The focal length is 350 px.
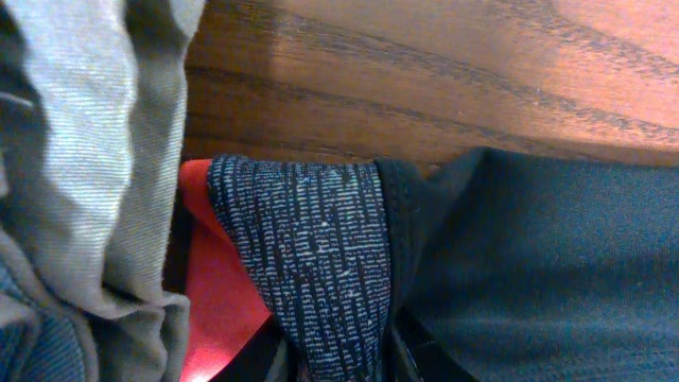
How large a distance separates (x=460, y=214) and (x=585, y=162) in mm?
38

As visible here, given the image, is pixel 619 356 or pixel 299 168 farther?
pixel 619 356

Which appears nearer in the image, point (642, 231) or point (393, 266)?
point (393, 266)

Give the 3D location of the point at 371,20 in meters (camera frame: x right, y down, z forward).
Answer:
(0.008, -0.045, 0.091)

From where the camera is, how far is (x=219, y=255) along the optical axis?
0.296 ft

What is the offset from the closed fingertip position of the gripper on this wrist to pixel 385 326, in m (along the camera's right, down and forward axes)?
(0.010, -0.005, -0.021)

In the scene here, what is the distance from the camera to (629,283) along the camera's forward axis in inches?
3.73

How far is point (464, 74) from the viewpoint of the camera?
3.64 inches

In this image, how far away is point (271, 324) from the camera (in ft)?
0.25

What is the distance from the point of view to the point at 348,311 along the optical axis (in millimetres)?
70

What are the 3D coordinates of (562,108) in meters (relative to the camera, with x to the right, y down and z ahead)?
(0.060, -0.023, 0.093)

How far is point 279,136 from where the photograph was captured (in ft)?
0.31

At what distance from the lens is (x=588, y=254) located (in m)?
0.09

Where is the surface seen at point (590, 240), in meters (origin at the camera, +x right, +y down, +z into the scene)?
(0.068, 0.013, 0.093)

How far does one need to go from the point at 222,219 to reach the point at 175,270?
0.03 metres

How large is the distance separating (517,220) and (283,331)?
0.219 feet

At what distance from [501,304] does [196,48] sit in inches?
4.27

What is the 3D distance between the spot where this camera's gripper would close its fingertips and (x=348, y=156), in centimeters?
4.3

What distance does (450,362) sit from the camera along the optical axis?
63mm

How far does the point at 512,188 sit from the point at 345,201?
0.05 m

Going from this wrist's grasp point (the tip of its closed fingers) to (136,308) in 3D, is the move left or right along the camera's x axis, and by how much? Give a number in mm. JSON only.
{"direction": "left", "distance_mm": 31}

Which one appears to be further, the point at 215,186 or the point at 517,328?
the point at 517,328

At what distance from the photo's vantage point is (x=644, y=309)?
0.314 feet
